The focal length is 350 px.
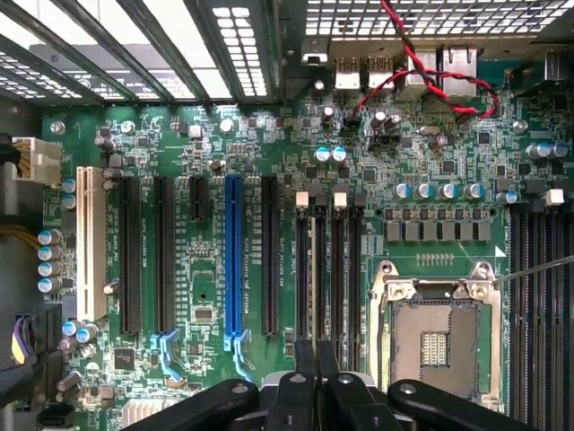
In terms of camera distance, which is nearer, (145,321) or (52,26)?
(52,26)

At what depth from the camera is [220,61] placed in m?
0.150

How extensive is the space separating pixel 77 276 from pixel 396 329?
18.3 centimetres

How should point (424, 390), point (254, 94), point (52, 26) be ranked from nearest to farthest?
1. point (424, 390)
2. point (52, 26)
3. point (254, 94)

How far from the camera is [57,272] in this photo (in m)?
0.204

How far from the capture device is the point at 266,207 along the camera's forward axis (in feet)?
0.662

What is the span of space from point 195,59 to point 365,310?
6.24 inches

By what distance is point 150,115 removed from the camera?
207 millimetres

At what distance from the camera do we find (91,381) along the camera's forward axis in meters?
0.208

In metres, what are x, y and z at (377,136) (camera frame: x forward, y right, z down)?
(0.197, 0.051, -0.047)

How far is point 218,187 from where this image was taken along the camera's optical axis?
0.207 m

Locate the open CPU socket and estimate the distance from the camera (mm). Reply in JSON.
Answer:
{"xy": [436, 338], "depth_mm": 204}

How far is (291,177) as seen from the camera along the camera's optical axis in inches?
8.09

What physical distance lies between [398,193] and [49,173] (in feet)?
0.643

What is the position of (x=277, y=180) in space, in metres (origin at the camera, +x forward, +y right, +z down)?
(0.205, -0.005, -0.023)

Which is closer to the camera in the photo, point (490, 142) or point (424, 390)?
point (424, 390)

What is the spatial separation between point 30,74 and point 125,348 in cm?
15.3

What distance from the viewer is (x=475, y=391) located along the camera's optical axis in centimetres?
20.3
